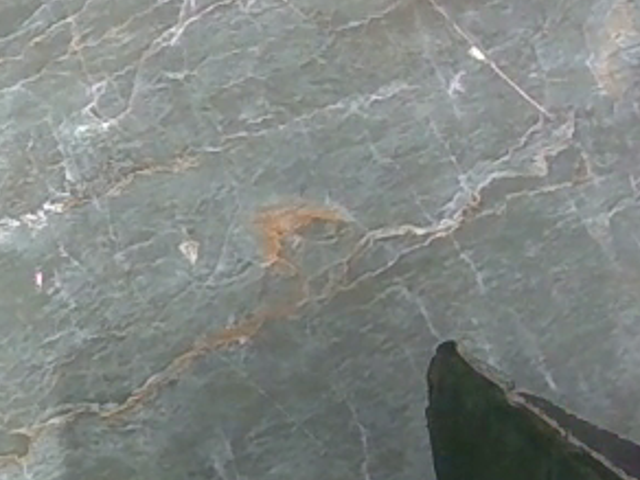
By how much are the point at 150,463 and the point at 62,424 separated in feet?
0.066

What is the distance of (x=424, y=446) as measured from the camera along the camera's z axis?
0.179 metres

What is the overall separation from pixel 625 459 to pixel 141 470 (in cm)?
10.2

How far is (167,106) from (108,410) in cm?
6.8

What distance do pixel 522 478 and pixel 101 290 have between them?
0.349 feet

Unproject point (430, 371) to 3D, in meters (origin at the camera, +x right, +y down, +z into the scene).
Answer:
(0.018, 0.023, 0.166)

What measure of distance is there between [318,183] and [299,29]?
38 mm

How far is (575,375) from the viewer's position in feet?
0.598

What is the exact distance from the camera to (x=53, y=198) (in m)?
0.202

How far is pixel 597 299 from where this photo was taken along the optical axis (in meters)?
0.187

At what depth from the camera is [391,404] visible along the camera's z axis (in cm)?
18.2

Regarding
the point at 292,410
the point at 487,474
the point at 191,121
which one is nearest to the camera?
the point at 487,474

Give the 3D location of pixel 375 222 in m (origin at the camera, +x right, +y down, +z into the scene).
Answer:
(0.010, -0.003, 0.195)

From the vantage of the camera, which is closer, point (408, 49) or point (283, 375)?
point (283, 375)

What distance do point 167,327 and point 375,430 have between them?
1.80 inches

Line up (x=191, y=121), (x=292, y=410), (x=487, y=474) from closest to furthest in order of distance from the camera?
(x=487, y=474)
(x=292, y=410)
(x=191, y=121)

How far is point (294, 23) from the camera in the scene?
21.3cm

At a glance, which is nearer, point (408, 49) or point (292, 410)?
point (292, 410)

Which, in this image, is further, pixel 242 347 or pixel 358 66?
pixel 358 66

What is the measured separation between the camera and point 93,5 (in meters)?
0.219

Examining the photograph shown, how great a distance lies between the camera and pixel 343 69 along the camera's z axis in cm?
20.8

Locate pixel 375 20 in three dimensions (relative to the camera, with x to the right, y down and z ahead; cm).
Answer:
(1.1, -4.8, 21.2)

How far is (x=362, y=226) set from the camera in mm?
195
